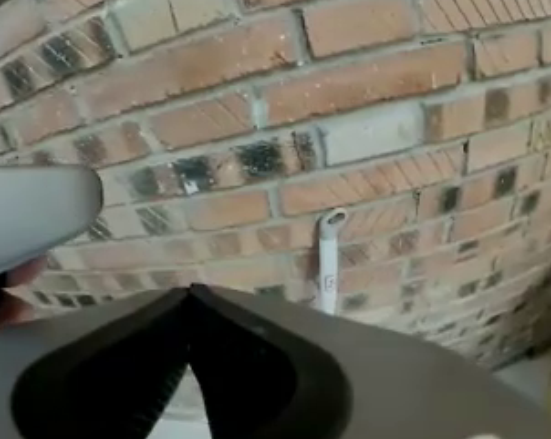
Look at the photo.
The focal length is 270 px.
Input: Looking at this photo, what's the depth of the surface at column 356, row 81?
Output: 26.4 centimetres
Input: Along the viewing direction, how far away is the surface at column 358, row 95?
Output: 27.4 centimetres
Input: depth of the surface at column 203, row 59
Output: 23.0 centimetres
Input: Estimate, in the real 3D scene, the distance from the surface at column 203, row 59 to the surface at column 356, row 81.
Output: 15.8 centimetres
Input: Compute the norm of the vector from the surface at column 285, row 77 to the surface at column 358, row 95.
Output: 8.0 centimetres
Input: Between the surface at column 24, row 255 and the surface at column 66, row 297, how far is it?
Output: 55.6 centimetres
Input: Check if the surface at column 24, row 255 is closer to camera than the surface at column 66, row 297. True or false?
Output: true
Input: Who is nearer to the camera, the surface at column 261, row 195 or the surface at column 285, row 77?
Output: the surface at column 285, row 77
